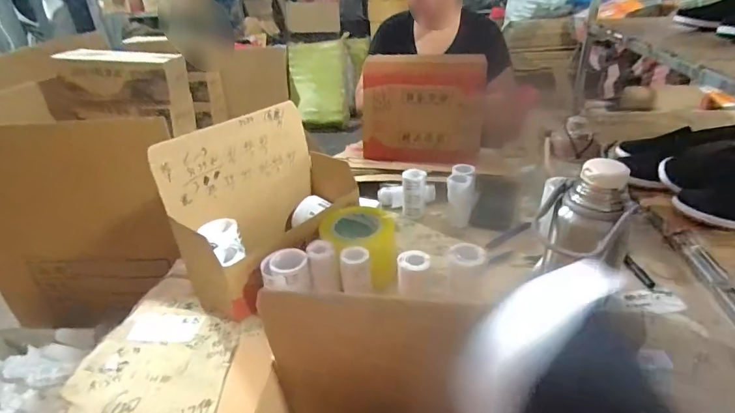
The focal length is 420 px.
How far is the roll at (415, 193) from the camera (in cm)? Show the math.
Edges: (414, 168), (414, 218)
Physical size ≈ 10.2 cm
Size in the image = 218 - 168 = 50 px
Distance from the camera = focal length × physical size / size in the image = 420 × 10.2 / 50 = 85.7 cm
